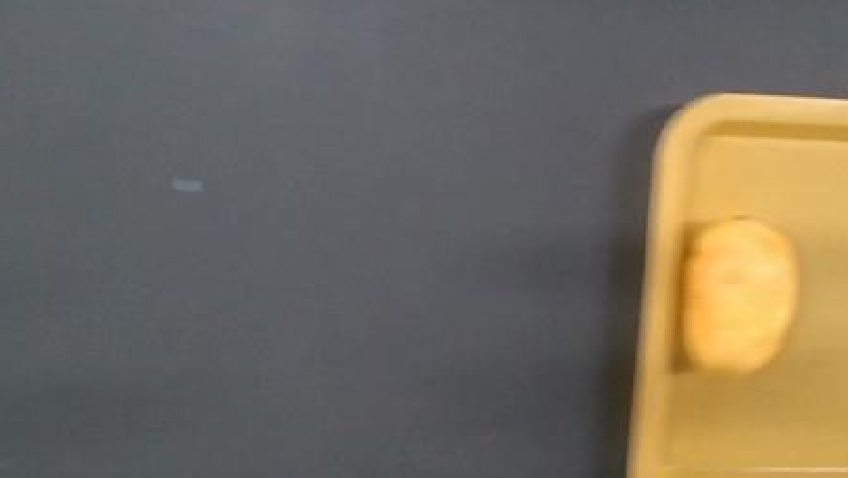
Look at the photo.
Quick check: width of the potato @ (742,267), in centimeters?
6.3 centimeters
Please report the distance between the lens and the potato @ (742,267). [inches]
15.8 inches
